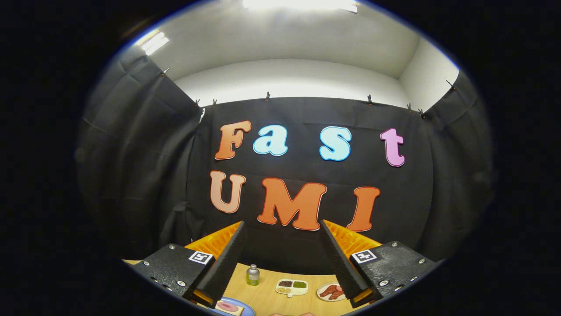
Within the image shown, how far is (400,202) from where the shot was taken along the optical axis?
1.997ft

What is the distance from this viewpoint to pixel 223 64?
158.0cm

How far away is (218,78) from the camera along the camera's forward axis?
4.980ft

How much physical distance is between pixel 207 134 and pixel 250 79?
3.133ft

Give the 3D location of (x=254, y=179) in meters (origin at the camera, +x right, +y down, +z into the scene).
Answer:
(-0.182, 0.112, 0.858)

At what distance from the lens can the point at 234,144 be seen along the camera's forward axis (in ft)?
3.164

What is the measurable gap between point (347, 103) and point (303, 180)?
0.665 m

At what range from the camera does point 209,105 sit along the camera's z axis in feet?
3.838

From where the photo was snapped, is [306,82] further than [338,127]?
Yes

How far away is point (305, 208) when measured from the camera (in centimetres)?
73.7

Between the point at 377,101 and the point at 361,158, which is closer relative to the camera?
the point at 361,158

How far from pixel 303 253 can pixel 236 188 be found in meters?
0.617

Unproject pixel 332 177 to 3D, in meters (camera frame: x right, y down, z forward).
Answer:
(0.261, 0.083, 0.746)

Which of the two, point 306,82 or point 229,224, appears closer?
point 229,224

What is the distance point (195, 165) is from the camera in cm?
102.2

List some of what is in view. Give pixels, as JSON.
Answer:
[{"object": "blue-rimmed plate", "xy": [248, 310]}, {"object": "pale wooden worktop", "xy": [267, 298]}, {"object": "small bottle", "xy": [253, 275]}, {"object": "white divided dish", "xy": [291, 287]}, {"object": "round white plate", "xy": [331, 292]}]

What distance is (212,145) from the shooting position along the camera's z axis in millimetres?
1012

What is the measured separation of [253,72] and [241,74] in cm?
16.7
